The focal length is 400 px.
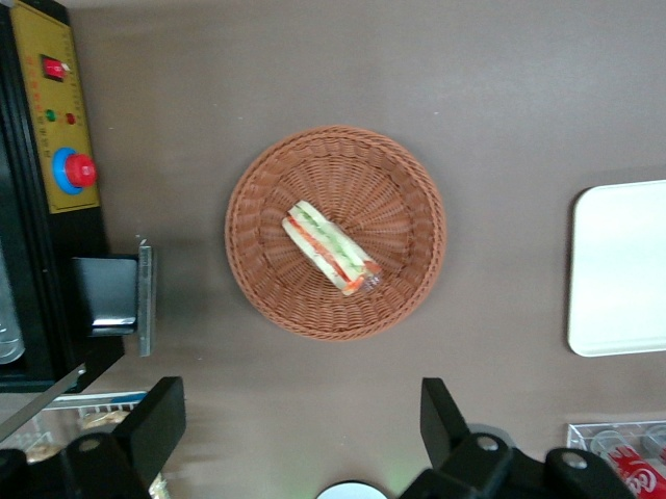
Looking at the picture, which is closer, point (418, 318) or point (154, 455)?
point (154, 455)

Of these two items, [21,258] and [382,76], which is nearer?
[21,258]

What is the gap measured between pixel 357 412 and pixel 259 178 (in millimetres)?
411

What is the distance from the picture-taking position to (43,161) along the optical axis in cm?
45.6

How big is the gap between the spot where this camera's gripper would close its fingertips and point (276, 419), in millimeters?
565

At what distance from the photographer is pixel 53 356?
1.582ft

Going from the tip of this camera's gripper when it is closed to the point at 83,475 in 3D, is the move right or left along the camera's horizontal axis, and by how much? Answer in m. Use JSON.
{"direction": "left", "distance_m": 0.045}

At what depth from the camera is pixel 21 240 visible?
0.444 m

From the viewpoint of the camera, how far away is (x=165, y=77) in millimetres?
539

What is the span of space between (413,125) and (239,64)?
9.69 inches

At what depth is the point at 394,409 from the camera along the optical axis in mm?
666

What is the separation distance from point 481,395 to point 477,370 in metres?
0.047

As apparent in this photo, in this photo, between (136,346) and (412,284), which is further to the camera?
(136,346)

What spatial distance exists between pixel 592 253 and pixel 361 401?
42.1 centimetres

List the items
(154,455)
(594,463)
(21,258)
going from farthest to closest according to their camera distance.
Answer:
1. (21,258)
2. (154,455)
3. (594,463)

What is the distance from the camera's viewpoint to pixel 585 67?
1.732 ft

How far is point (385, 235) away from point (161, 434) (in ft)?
1.549

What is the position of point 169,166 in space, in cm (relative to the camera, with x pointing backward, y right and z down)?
(-56.9, -23.6, -12.5)

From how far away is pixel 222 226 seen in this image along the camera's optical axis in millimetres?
590

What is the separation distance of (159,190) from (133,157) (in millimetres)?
57

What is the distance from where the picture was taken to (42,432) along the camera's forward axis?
2.203 feet

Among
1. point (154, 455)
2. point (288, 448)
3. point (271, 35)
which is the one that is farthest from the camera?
point (288, 448)

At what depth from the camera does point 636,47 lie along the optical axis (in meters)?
0.522

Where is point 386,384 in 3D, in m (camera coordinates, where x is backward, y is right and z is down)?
(-0.654, 0.082, 0.210)

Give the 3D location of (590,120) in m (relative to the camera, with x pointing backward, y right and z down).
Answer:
(-0.545, 0.346, -0.183)

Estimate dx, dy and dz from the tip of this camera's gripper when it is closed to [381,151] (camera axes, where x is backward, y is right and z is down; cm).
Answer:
(-35.0, 7.0, -18.4)

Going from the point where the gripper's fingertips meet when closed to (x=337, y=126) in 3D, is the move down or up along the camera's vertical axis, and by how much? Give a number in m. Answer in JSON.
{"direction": "up", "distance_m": 0.213}
